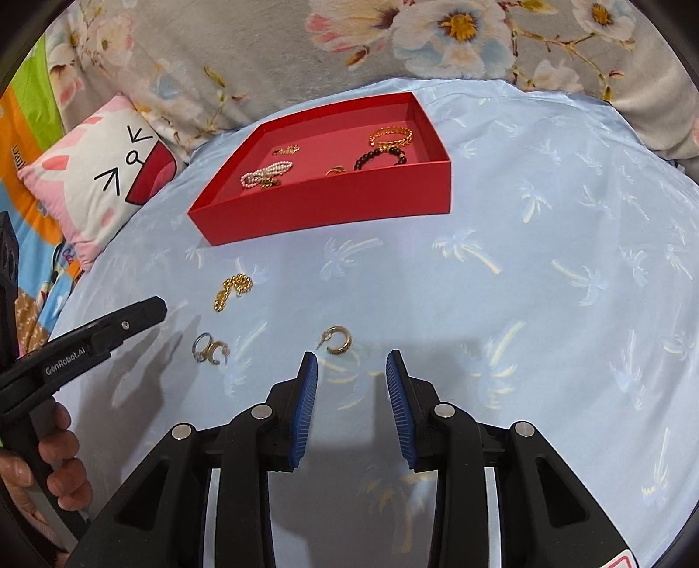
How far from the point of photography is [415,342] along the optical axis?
0.493 ft

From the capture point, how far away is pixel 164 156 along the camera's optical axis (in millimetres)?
482

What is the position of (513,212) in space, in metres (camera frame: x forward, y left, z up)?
(0.192, -0.138, 0.069)

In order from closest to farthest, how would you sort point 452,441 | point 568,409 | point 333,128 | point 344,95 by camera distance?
point 452,441 → point 568,409 → point 333,128 → point 344,95

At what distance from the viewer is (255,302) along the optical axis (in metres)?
0.197

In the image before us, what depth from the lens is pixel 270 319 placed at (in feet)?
0.603

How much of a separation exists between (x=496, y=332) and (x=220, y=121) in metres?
0.665

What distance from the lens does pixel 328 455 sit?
0.400 feet

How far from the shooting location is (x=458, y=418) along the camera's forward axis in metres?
0.073

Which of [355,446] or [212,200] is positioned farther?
[212,200]

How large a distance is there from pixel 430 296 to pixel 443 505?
0.133 metres

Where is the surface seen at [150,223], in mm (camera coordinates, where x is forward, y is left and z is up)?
(367, 350, 123)

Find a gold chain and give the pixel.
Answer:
(233,289)

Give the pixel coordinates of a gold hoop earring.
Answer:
(337, 340)

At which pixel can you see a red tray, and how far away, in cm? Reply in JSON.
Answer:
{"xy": [323, 206], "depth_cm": 21.2}

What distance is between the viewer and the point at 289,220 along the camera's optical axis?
0.227m

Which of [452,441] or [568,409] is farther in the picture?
[568,409]

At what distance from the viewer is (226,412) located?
14.7 cm

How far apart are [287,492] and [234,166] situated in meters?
0.345

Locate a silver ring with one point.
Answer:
(202, 345)
